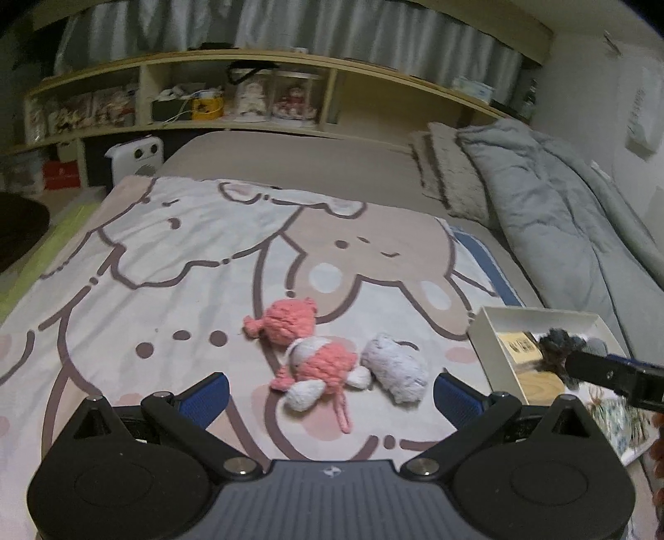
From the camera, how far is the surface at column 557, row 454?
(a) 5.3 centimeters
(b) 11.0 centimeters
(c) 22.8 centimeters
a
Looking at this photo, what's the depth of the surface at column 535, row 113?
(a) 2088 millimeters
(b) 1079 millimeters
b
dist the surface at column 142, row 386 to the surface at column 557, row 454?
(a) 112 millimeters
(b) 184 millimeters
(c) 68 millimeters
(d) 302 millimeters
d
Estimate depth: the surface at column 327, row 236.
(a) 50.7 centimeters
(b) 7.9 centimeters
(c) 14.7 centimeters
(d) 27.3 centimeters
a
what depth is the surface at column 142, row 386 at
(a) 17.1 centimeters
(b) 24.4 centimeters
b
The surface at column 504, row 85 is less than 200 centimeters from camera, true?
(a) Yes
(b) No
a
